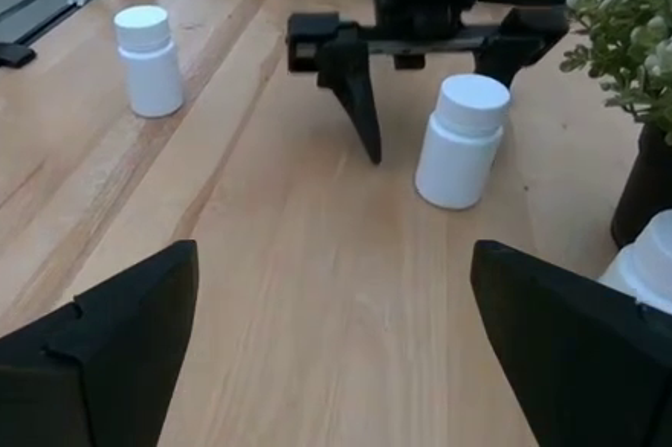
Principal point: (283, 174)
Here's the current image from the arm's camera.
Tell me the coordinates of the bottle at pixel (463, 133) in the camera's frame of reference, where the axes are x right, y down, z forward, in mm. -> (93, -22, 261)
